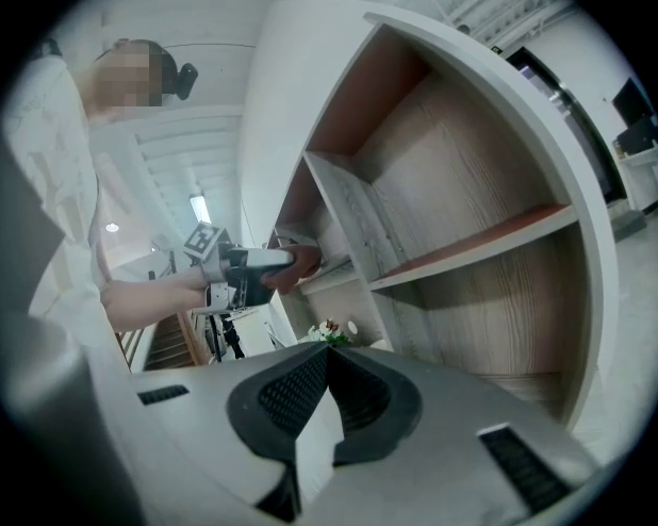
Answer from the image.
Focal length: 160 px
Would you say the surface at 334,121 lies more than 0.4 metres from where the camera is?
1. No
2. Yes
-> 1. No
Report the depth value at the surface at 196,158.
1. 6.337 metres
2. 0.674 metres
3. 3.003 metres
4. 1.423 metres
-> 4. 1.423 metres
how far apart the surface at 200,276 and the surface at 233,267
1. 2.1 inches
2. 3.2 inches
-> 1. 2.1 inches
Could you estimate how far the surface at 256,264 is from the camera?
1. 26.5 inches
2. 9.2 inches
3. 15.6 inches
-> 2. 9.2 inches
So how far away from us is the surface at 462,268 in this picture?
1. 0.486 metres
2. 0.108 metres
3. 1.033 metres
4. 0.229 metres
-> 4. 0.229 metres
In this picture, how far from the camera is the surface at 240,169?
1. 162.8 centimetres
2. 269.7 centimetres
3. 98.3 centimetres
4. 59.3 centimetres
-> 1. 162.8 centimetres
